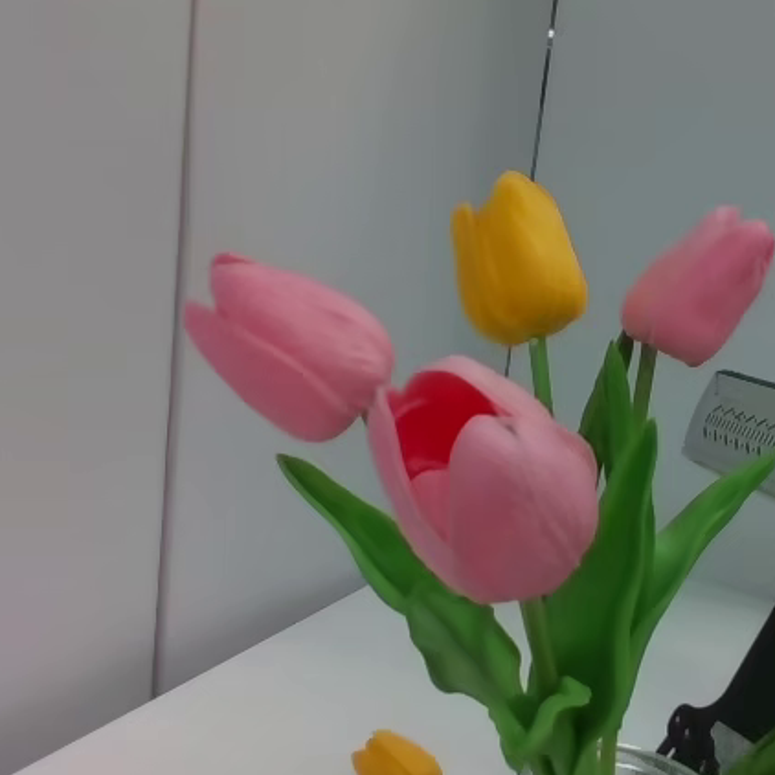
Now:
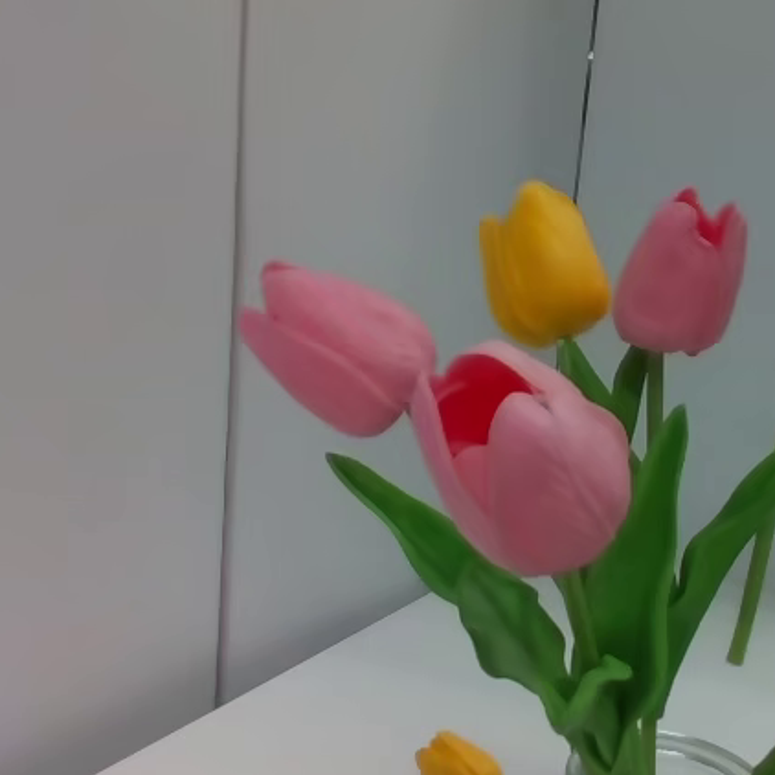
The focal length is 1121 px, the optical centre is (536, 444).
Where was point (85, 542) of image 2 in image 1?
[16, 529]
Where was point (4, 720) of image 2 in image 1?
out of view
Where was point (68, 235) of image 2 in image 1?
[3, 210]
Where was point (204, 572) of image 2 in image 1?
[141, 560]
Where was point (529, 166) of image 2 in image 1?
[485, 149]
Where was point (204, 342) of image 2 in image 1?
[145, 323]
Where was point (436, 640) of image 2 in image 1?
[380, 631]
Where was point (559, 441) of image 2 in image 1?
[529, 466]
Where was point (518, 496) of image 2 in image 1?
[484, 523]
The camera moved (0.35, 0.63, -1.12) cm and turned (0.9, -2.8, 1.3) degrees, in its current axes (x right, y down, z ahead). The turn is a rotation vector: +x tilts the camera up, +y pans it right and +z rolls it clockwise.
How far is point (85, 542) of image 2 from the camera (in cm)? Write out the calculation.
In image 1: (16, 529)
Lens distortion: small
With the camera's turn undone = (16, 529) rotated by (-0.9, 2.8, -1.3) degrees = (83, 556)
Disparity in y = 556 − 542 = 14 px
Pixels from centre = 556 − 444 = 112 px
Depth = (focal length × move down − pixels from centre × move ahead) / disparity = (1121 × 0.63 − 112 × (-1.12)) / 14 = (706.23 − (-125.44)) / 14 = 831.67 / 14 = 59.4 cm
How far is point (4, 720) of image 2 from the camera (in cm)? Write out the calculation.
In image 1: out of view, so can't triangulate
Estimated depth ≈ 56.0 cm
